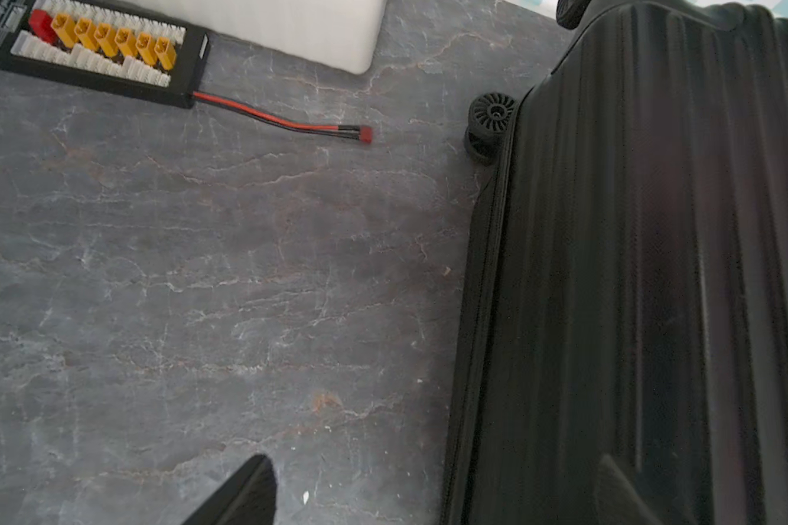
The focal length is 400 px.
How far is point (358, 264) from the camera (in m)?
0.329
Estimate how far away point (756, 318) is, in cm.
12.9
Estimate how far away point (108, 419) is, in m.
0.254
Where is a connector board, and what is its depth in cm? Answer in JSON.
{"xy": [46, 33], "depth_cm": 29.7}
